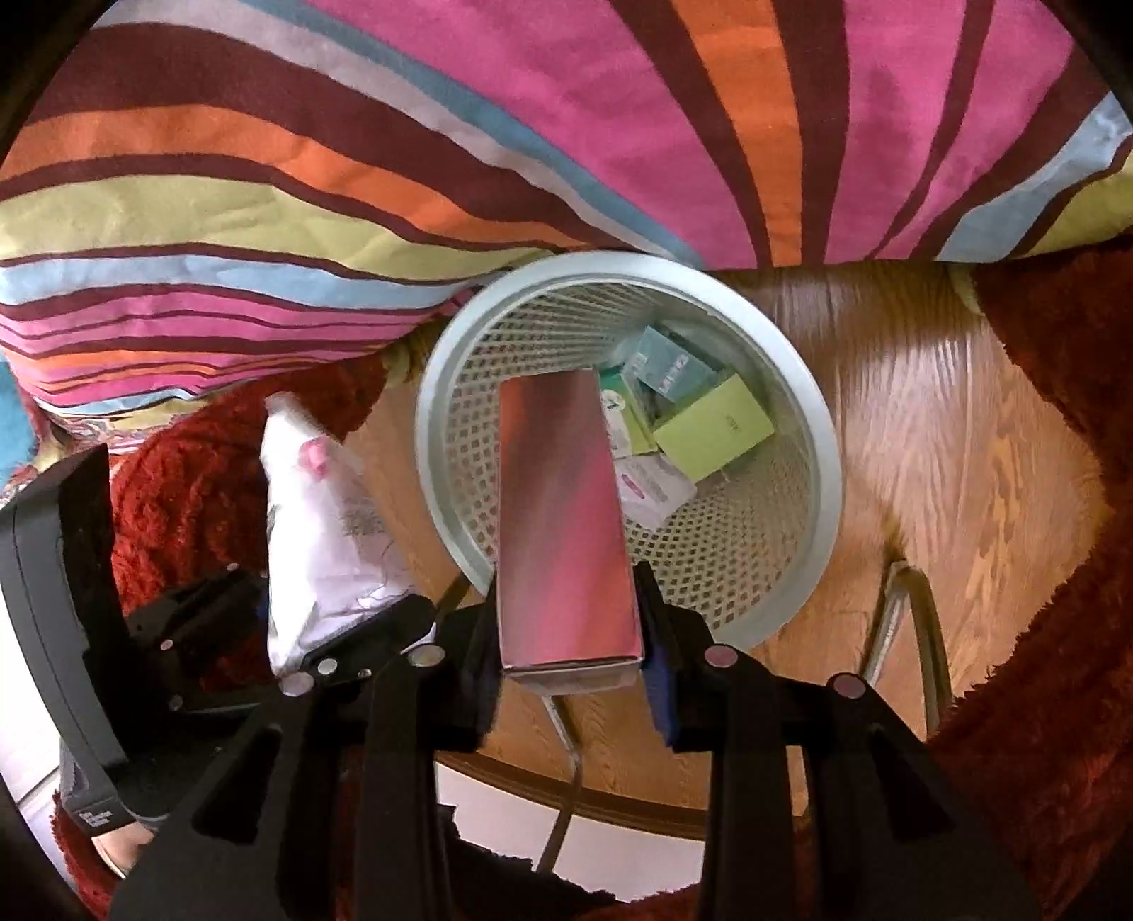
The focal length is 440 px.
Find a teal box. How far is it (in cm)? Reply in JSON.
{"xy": [666, 369], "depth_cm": 36.6}
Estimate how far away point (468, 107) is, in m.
0.07
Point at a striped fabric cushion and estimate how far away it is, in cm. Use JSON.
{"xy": [496, 142], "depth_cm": 8.0}
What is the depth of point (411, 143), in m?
0.08
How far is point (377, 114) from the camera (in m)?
0.06
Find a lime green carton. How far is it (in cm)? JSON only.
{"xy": [716, 426], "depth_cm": 33.3}
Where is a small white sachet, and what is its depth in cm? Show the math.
Pixel: (652, 489)
Endpoints: (622, 458), (672, 514)
Apparent span = sqrt((672 - 622)^2 + (514 - 458)^2) = 75 px
True span ≈ 6.9 cm
Distance = focal length * true span / apparent span = 440 * 6.9 / 75 = 40.5 cm
